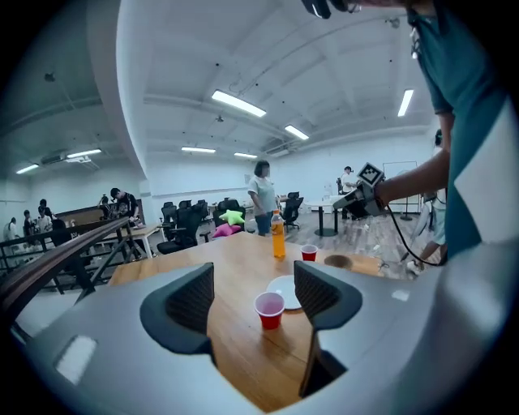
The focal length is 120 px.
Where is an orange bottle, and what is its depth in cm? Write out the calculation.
Location: (276, 222)
Edges: (276, 210), (279, 257)
Size in the image = sqrt((279 - 276)^2 + (257 - 210)^2) = 47 px
Real size: about 24.7 cm
Distance from the camera = focal length * real size / size in the image = 120 * 24.7 / 47 = 63.1 cm
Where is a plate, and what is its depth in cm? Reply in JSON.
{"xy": [284, 285], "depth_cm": 38.9}
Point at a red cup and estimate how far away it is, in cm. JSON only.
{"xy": [269, 305], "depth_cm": 26.6}
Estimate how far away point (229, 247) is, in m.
0.818
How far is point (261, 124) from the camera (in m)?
3.813
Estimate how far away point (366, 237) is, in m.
2.021
